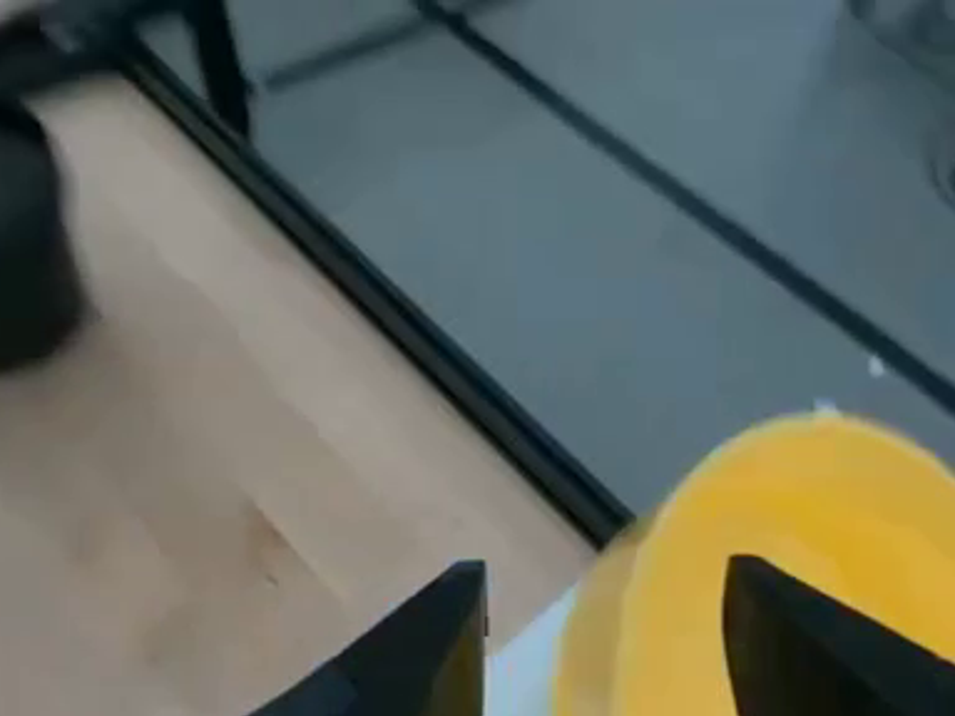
the yellow bowl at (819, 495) offset from fingertips along pointing direction (inches) ... 4
lateral correction for the yellow bowl ... right
